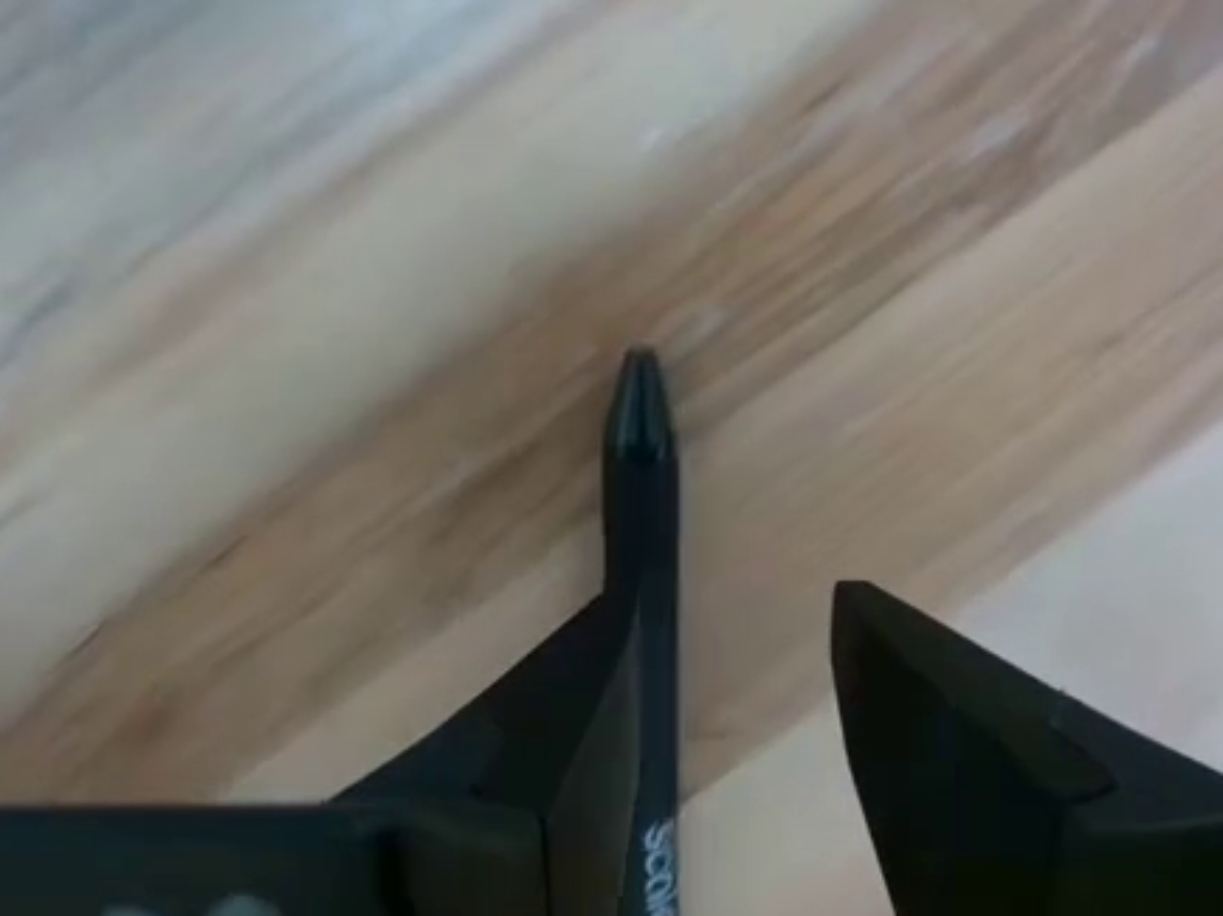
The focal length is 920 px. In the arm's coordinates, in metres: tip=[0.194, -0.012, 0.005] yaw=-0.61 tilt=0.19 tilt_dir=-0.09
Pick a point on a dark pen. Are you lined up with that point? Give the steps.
Dark pen: pixel (641, 559)
Going straight down, the gripper lands at: (701, 571)
Error right in the image ~ -0.009 m
Error up in the image ~ 0.005 m
Image right, in the arm's axes = (cos(yaw), sin(yaw)) = (cos(-0.61), sin(-0.61)) = (0.820, -0.573)
Image up, in the arm's axes = (-sin(yaw), cos(yaw)) = (0.573, 0.820)
Move = error right * image right + error up * image up = -0.009 * (0.820, -0.573) + 0.005 * (0.573, 0.820) = (-0.005, 0.009) m
New position = tip + move = (0.194, -0.012) + (-0.005, 0.009) = (0.189, -0.003) m
Distance to move = sqrt((-0.005)**2 + 0.009**2) = 0.010 m
Lined up (within 0.02 m)? 0.010 < 0.02, so yes
